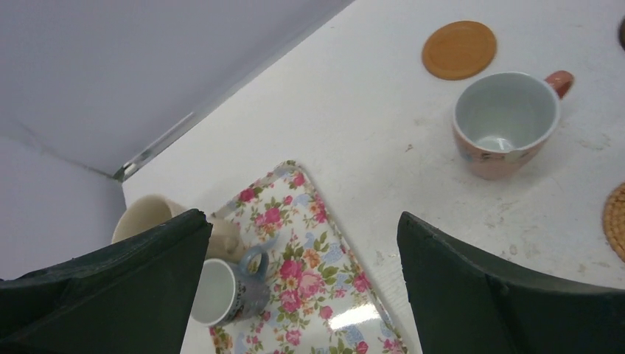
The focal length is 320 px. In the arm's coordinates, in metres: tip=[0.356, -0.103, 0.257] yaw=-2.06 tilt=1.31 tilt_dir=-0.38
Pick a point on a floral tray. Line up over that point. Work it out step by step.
Floral tray: pixel (324, 316)
Where the gripper would land: (391, 276)
Offset right in the image: about -0.080 m
Offset up in the image: about -0.043 m
Image right, in the arm's axes = (cos(yaw), sin(yaw)) = (cos(-2.06), sin(-2.06)) = (-0.470, -0.883)
Image up, in the arm's axes = (-sin(yaw), cos(yaw)) = (0.883, -0.470)
Move = offset right * image right + offset up * image up = -0.080 * (-0.470, -0.883) + (-0.043) * (0.883, -0.470) = (0.000, 0.091) m
New position = tip + move = (0.356, -0.103) + (0.000, 0.091) = (0.356, -0.012) m
Distance to move = sqrt(0.000^2 + 0.091^2) = 0.091 m
Lined up to begin with (within 0.02 m)? 0.091 >= 0.02, so no
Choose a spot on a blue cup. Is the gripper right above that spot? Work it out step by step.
Blue cup: pixel (233, 289)
Where the gripper would land: (391, 276)
Offset right in the image: about -0.149 m
Offset up in the image: about -0.018 m
Image right, in the arm's axes = (cos(yaw), sin(yaw)) = (cos(-2.06), sin(-2.06)) = (-0.470, -0.883)
Image up, in the arm's axes = (-sin(yaw), cos(yaw)) = (0.883, -0.470)
Move = offset right * image right + offset up * image up = -0.149 * (-0.470, -0.883) + (-0.018) * (0.883, -0.470) = (0.054, 0.140) m
New position = tip + move = (0.356, -0.103) + (0.054, 0.140) = (0.410, 0.037) m
Distance to move = sqrt(0.054^2 + 0.140^2) = 0.150 m
Lined up (within 0.02 m)? 0.150 >= 0.02, so no
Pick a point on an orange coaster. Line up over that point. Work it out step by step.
Orange coaster: pixel (461, 46)
Where the gripper would land: (391, 276)
Offset right in the image: about 0.120 m
Offset up in the image: about 0.286 m
Image right, in the arm's axes = (cos(yaw), sin(yaw)) = (cos(-2.06), sin(-2.06)) = (-0.470, -0.883)
Image up, in the arm's axes = (-sin(yaw), cos(yaw)) = (0.883, -0.470)
Move = offset right * image right + offset up * image up = 0.120 * (-0.470, -0.883) + 0.286 * (0.883, -0.470) = (0.196, -0.240) m
New position = tip + move = (0.356, -0.103) + (0.196, -0.240) = (0.552, -0.343) m
Distance to move = sqrt(0.196^2 + (-0.240)^2) = 0.310 m
Lined up to begin with (within 0.02 m)? 0.310 >= 0.02, so no
